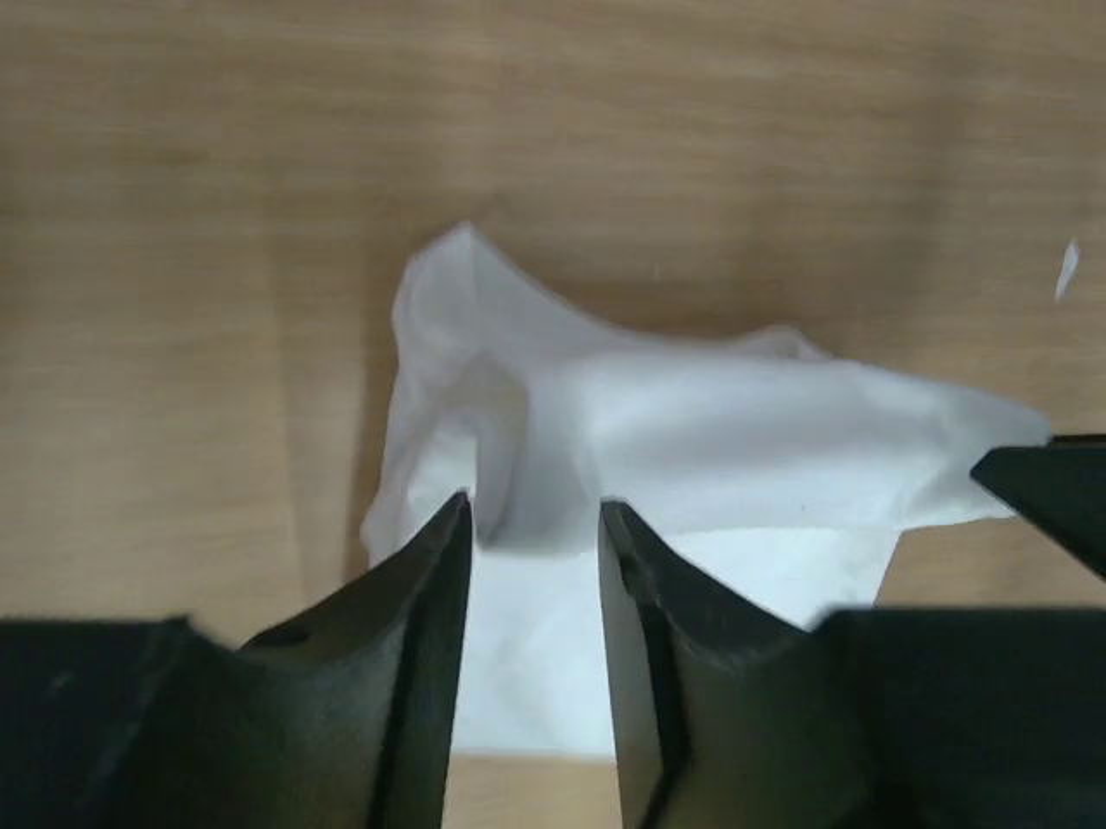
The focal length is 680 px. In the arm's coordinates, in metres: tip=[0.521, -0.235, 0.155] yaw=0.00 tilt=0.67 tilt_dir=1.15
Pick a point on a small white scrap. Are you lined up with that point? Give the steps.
Small white scrap: at (1068, 266)
Where the gripper would land if lowered vertically: (443, 381)
Offset right in the image ≈ 0.337 m
Offset up in the image ≈ 0.038 m
Image right, in the arm's axes = (cos(yaw), sin(yaw)) = (cos(0.00), sin(0.00)) = (1.000, 0.000)
Image up, in the arm's axes = (-sin(yaw), cos(yaw)) = (0.000, 1.000)
Move = offset right * image right + offset up * image up = 0.337 * (1.000, 0.000) + 0.038 * (0.000, 1.000) = (0.337, 0.038) m
New position = tip + move = (0.521, -0.235) + (0.337, 0.038) = (0.858, -0.197) m
Length of the move = sqrt(0.337^2 + 0.038^2) = 0.339 m
Lined up (within 0.02 m)? 0.339 >= 0.02, so no
